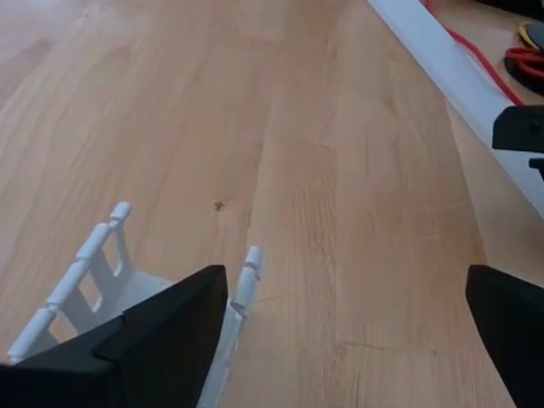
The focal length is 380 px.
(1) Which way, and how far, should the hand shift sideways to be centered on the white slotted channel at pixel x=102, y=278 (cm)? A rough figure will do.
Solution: Left 8 cm.
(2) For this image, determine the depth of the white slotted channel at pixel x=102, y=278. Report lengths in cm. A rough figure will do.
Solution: 13 cm.
